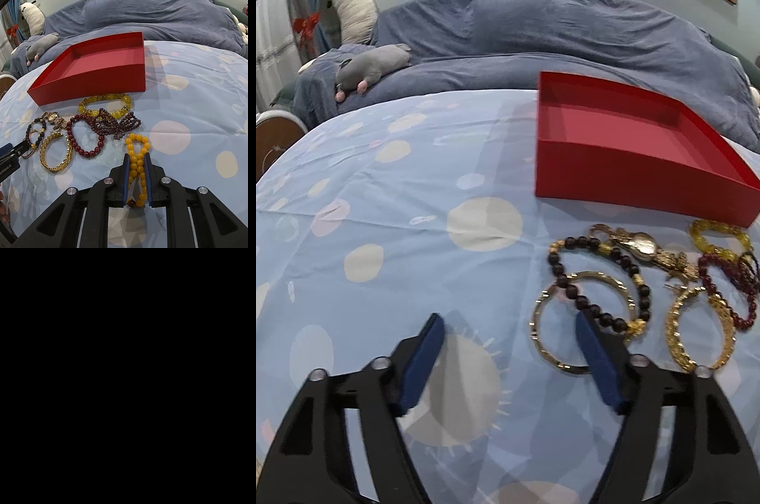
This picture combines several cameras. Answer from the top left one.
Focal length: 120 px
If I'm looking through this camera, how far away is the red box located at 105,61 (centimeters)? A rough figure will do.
28 cm.
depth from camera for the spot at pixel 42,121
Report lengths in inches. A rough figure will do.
7 in.
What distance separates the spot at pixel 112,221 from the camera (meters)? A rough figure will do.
0.09 m.
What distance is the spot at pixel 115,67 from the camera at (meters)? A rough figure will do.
0.15 m.
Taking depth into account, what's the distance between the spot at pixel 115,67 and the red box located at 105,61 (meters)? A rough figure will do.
0.16 m.
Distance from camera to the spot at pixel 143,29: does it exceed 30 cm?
Yes.
